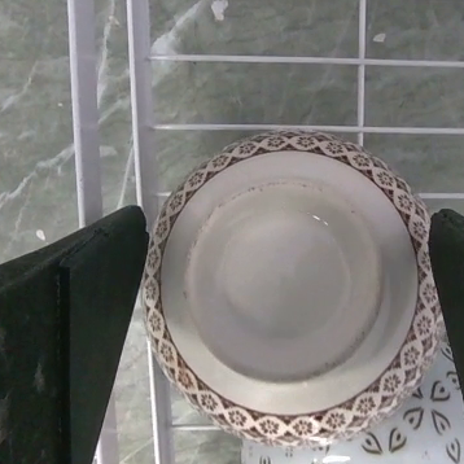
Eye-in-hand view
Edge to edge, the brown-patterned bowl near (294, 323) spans 8 cm.
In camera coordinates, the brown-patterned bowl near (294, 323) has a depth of 13 cm.
